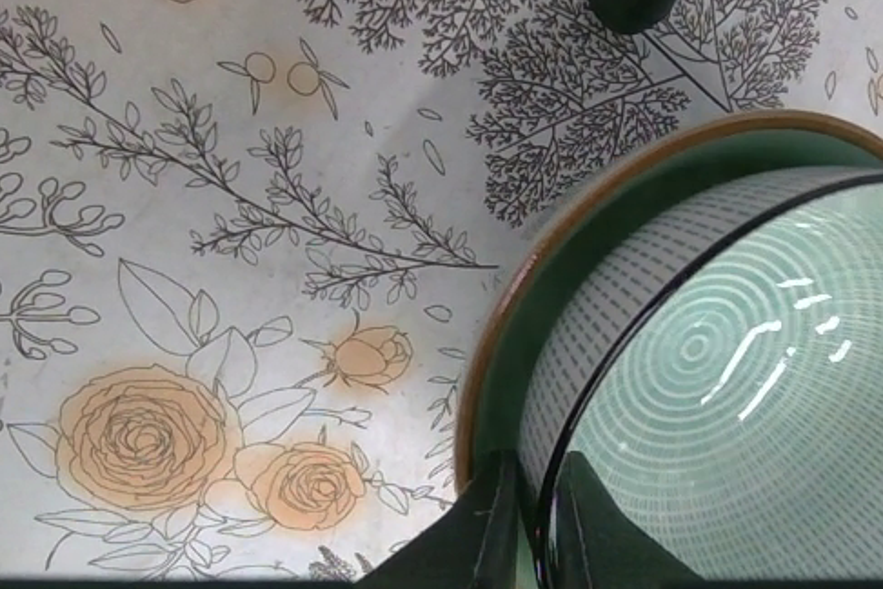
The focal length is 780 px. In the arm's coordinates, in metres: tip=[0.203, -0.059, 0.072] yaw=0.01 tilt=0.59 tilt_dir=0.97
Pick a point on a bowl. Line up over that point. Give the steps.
Bowl: pixel (782, 366)
Spot straight below the gripper: (457, 340)
Error right in the image ~ 0.061 m
Error up in the image ~ 0.006 m, ignoring height (the point only appears below the landing spot because of the viewpoint)
Image right, in the arm's axes = (cos(yaw), sin(yaw)) = (cos(0.01), sin(0.01)) = (1.000, 0.010)
Image up, in the arm's axes = (-sin(yaw), cos(yaw)) = (-0.010, 1.000)
Move = error right * image right + error up * image up = 0.061 * (1.000, 0.010) + 0.006 * (-0.010, 1.000) = (0.061, 0.007) m
New position = tip + move = (0.203, -0.059) + (0.061, 0.007) = (0.264, -0.052) m
Distance to move = sqrt(0.061**2 + 0.007**2) = 0.061 m
Lined up already (within 0.02 m)? 0.061 >= 0.02, so no
